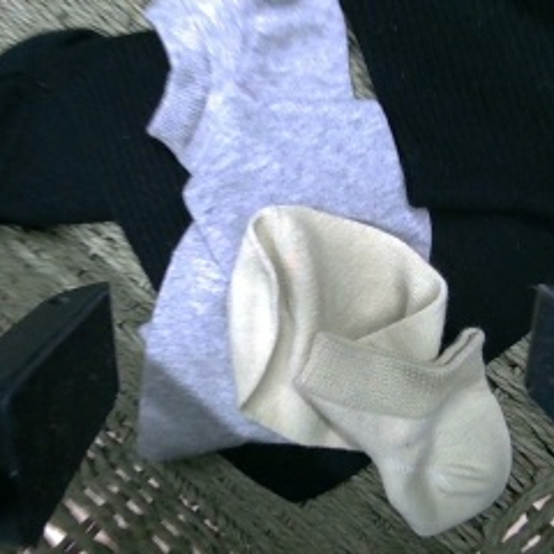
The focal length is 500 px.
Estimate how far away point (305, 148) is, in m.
0.172
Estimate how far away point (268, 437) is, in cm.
17.7
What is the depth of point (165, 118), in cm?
17.1
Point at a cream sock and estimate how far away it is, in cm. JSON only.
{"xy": [356, 347], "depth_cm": 15.5}
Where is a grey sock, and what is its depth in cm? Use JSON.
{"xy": [275, 148], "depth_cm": 16.9}
